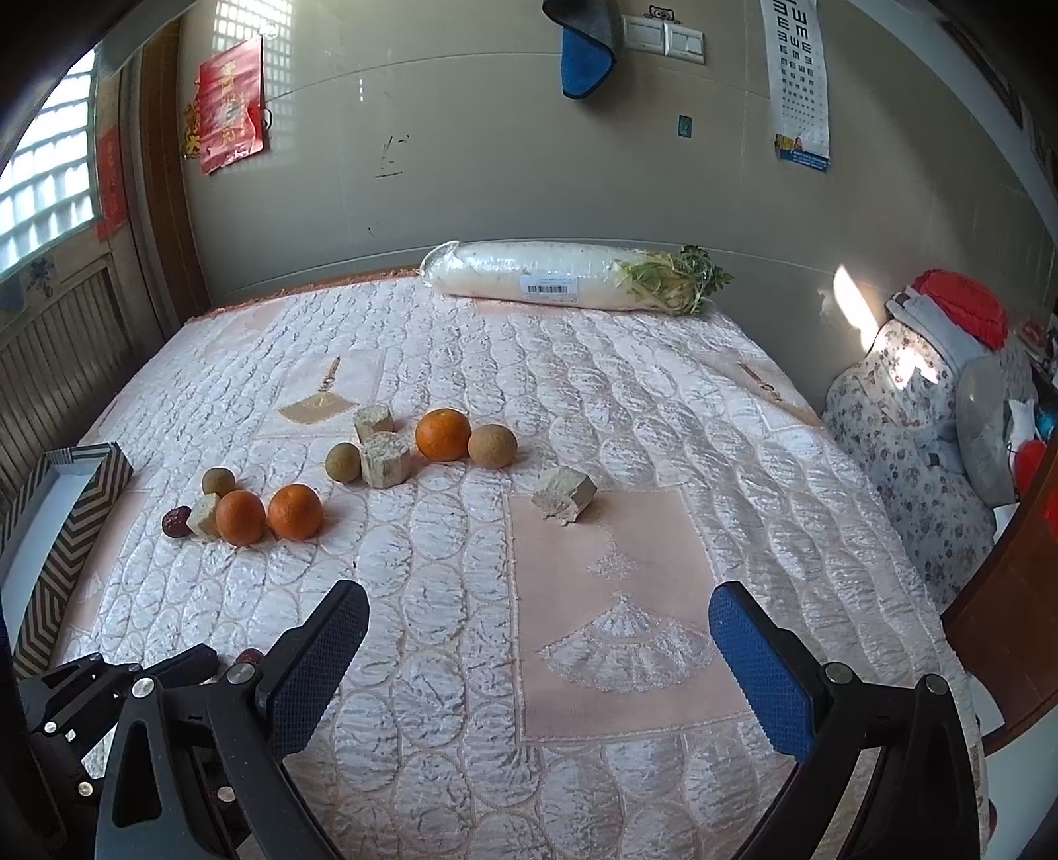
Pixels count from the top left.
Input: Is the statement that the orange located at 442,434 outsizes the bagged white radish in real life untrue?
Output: yes
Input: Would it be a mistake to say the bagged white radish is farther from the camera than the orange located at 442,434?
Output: no
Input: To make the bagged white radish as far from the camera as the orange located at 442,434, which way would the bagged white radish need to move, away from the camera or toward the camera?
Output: toward the camera
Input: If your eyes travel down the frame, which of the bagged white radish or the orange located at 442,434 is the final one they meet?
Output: the orange
